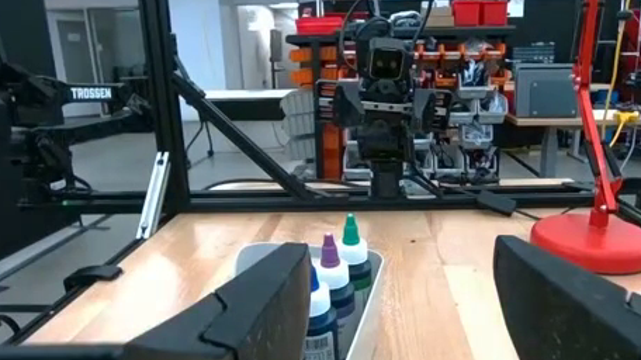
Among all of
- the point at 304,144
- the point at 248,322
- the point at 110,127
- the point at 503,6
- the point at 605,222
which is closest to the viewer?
the point at 248,322

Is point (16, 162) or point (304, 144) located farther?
point (304, 144)

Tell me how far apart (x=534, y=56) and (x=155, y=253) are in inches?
193.88

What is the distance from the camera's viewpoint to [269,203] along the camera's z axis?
30.67 inches

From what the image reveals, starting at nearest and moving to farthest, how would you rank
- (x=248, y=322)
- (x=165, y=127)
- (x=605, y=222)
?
(x=248, y=322) → (x=605, y=222) → (x=165, y=127)

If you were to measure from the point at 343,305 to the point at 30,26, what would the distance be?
3241 millimetres

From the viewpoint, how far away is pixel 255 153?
0.758 metres

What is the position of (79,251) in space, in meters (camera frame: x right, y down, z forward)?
(-1.534, 0.454, 3.030)

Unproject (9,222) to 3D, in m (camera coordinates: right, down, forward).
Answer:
(-1.841, 0.254, 2.842)

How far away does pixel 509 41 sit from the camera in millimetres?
4658

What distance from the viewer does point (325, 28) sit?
9.341 feet

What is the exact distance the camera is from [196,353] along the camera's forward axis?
4.8cm

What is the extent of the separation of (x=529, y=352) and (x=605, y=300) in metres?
0.023

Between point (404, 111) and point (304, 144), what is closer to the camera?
point (404, 111)

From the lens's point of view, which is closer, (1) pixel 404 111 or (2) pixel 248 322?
(2) pixel 248 322

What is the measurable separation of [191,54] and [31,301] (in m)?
3.606

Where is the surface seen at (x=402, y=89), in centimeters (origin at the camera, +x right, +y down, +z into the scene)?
(11.3, -12.4, 61.0)

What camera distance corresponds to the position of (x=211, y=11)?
523.5 centimetres

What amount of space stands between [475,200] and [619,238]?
0.237m

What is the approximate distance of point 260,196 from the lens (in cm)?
82.1

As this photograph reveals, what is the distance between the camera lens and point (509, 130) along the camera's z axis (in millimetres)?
2769

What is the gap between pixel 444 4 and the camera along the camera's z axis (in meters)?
2.294

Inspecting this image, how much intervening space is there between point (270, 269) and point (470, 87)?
229.8cm
